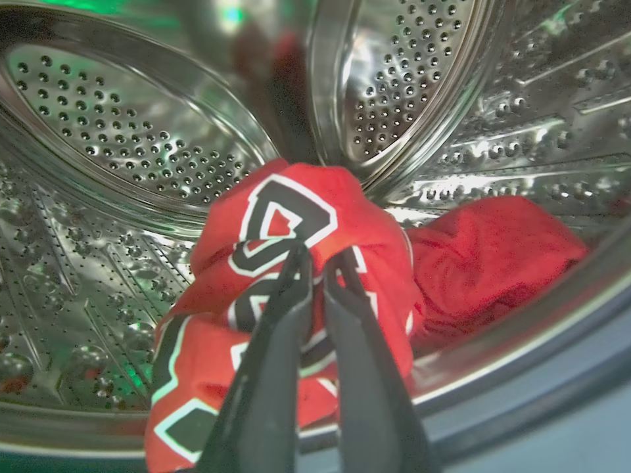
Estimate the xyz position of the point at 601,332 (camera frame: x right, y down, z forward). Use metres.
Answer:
(0.142, 0.048, 0.155)

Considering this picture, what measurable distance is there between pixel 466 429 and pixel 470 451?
10 mm

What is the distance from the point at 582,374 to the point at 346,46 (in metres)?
0.338

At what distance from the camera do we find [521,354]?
7.01 inches

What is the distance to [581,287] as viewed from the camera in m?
0.174

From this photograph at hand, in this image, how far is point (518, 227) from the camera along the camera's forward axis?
0.216m

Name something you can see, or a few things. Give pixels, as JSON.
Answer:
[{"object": "steel drum", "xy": [103, 131]}, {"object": "jersey", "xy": [288, 198]}]

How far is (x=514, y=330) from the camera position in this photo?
191 millimetres

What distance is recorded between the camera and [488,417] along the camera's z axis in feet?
0.557

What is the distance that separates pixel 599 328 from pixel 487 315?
6.9 centimetres

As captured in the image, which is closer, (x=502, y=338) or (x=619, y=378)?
(x=619, y=378)

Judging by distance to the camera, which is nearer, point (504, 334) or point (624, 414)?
point (624, 414)

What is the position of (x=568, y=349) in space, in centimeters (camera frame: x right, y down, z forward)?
(13.1, 5.9, 16.3)

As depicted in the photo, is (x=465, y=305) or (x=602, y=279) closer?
(x=602, y=279)

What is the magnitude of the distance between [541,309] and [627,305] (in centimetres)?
4.2

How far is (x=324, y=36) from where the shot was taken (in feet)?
1.068

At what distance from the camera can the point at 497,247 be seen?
220mm

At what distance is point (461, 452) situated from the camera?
165 millimetres
